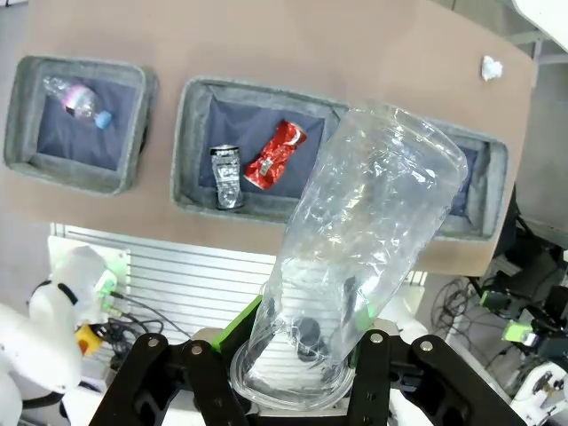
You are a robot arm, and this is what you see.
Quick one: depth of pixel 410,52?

About 21.8 in from the camera.

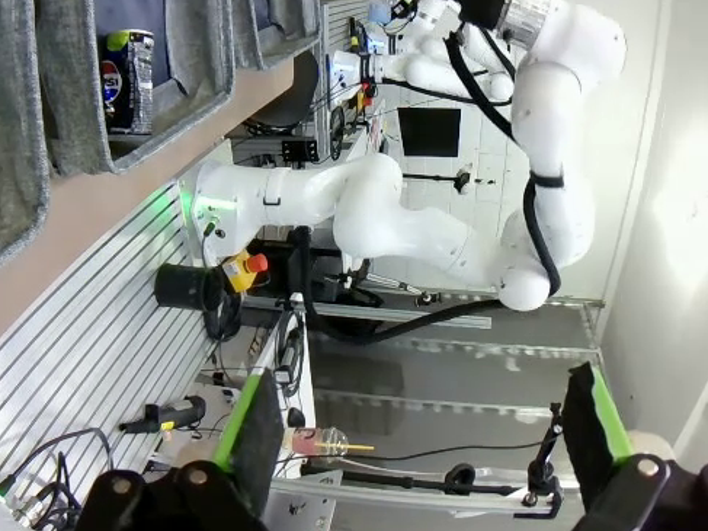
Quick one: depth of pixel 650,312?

About 115.2 in from the camera.

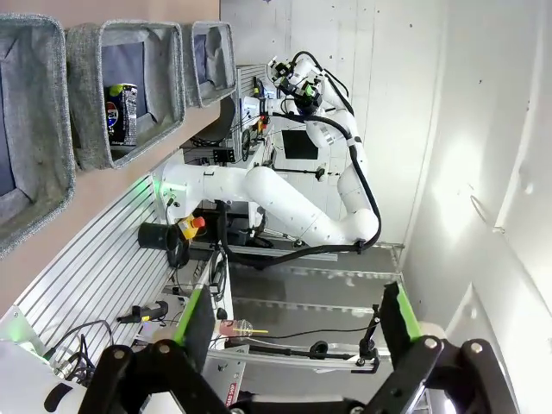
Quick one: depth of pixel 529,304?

About 53.8 in from the camera.

